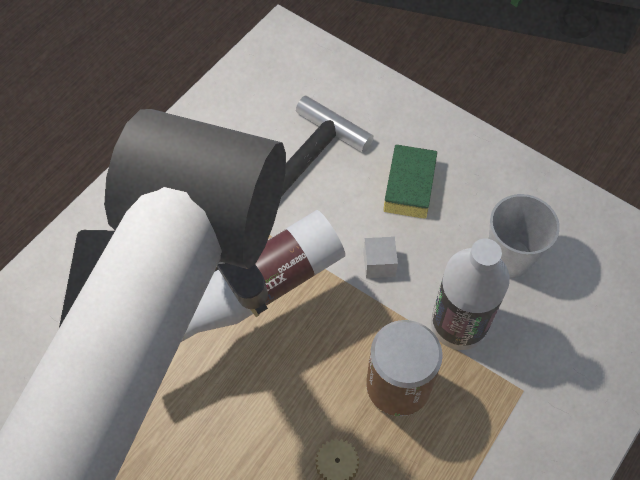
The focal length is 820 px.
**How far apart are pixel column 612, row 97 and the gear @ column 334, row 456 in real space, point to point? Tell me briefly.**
It comes to 58.2 inches.

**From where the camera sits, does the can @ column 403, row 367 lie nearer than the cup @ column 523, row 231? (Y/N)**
Y

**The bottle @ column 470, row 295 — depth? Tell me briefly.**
Depth: 32.9 inches.

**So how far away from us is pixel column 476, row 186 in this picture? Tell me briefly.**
About 41.8 inches.

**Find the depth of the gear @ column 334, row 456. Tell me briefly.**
34.5 inches, roughly.

